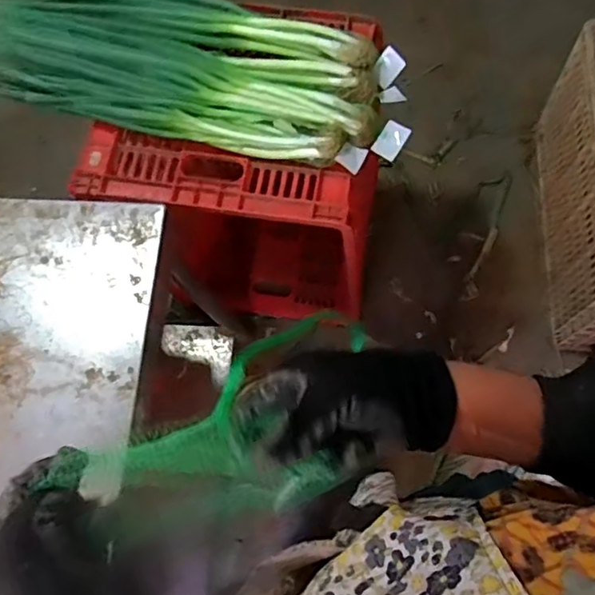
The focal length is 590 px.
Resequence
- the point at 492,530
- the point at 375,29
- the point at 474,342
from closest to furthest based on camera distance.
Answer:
the point at 492,530 < the point at 375,29 < the point at 474,342

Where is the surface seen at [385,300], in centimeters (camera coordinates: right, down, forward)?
(21.7, 0.6, 140.5)

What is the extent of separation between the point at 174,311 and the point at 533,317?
90.1cm

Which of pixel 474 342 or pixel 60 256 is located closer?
pixel 60 256

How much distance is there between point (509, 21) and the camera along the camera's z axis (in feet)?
6.12

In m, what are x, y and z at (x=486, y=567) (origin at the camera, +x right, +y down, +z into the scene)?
(0.096, 0.136, 0.291)

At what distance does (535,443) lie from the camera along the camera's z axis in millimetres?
369

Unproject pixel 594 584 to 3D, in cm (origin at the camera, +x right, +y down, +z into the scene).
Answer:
(13.7, 13.2, 26.2)

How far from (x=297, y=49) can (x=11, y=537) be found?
0.81m

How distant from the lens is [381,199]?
60.92 inches

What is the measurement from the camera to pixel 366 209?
1520 mm

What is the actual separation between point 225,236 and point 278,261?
0.480 feet

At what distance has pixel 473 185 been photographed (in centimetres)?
153.8

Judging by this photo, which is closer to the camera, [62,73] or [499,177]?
[62,73]

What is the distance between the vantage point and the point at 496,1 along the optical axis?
6.011 feet

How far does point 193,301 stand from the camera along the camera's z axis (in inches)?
59.09

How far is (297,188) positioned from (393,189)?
657 mm

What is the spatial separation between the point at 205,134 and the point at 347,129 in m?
0.22

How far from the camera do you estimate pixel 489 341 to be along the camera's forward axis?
1.40 meters

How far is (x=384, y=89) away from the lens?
3.167 feet

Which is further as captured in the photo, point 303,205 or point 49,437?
point 303,205

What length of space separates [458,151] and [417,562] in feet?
4.49

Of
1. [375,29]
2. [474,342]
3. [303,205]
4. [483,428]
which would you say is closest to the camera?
[483,428]
